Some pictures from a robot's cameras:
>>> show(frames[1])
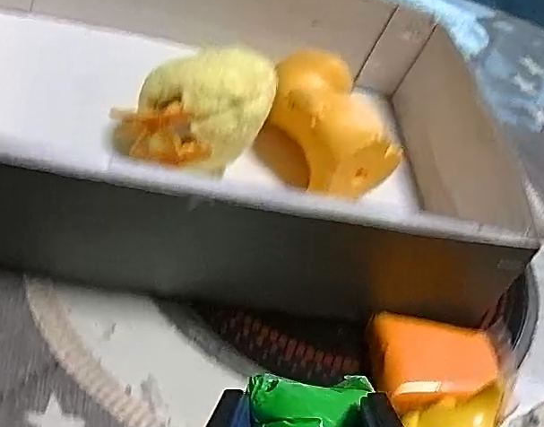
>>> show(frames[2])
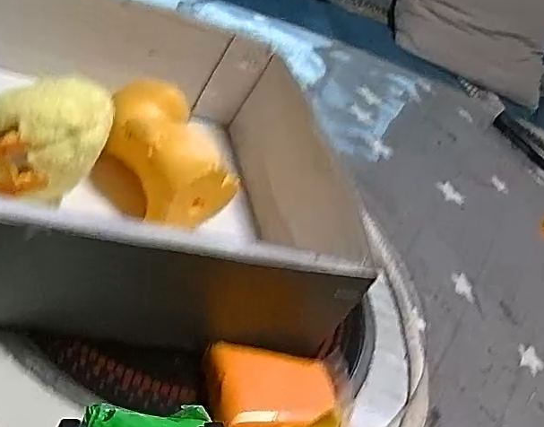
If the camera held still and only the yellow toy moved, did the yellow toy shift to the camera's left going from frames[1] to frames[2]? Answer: Yes.
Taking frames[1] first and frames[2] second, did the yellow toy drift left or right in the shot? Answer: Left.
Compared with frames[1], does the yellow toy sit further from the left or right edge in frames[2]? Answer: Right.
